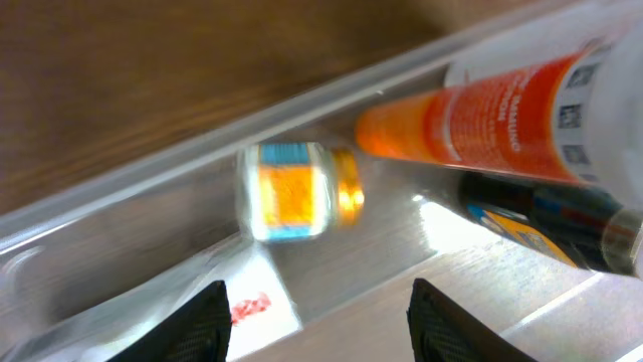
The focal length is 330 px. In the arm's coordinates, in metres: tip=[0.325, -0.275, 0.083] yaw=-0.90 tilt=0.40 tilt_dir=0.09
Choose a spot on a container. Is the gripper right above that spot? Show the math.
Container: pixel (299, 197)
Going straight down, the gripper lands at: (295, 246)
Gap right in the picture ≈ 0.001 m
Gap up in the picture ≈ 0.022 m
Picture right, in the arm's axes = (cos(yaw), sin(yaw)) = (cos(-0.90), sin(-0.90)) = (0.622, -0.783)
Picture up, in the arm's axes = (-sin(yaw), cos(yaw)) = (0.783, 0.622)
Move = gap right × picture right + gap up × picture up = 0.001 × (0.622, -0.783) + 0.022 × (0.783, 0.622) = (0.018, 0.013) m
Goal = tip + move = (0.325, -0.275) + (0.018, 0.013) = (0.343, -0.262) m
Length of the move = √(0.018² + 0.013²) = 0.022 m
Lined up (within 0.02 m)? 0.022 ≥ 0.02, so no
